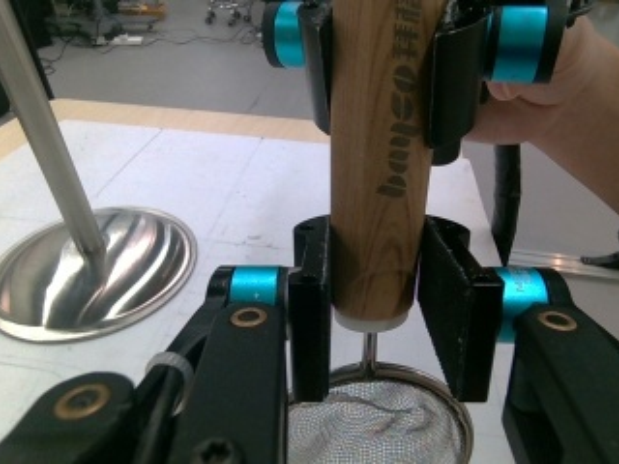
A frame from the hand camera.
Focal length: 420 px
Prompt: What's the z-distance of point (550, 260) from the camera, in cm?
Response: Approximately 133.4cm

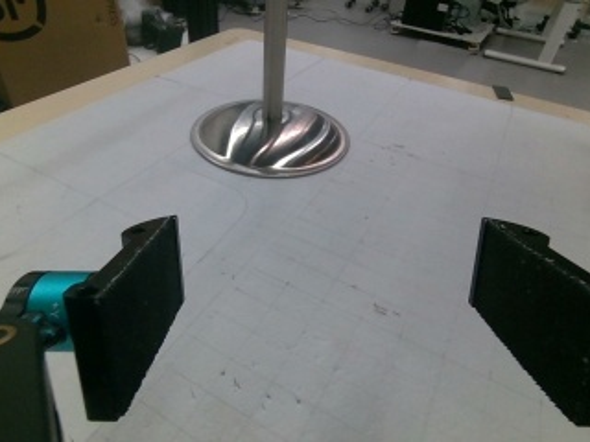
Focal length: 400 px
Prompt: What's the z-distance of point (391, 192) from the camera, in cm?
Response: Approximately 32.6cm

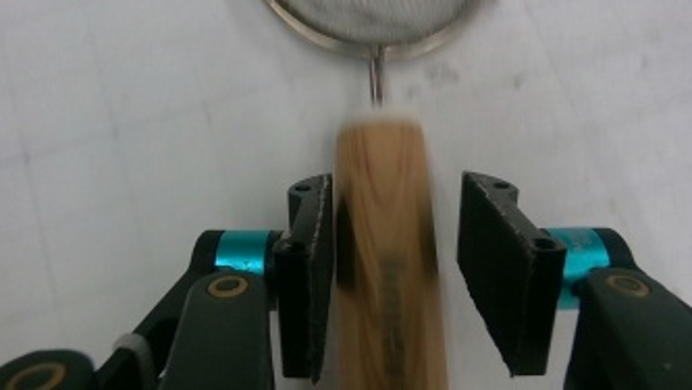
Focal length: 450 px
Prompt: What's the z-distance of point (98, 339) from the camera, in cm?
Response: Approximately 11.1cm

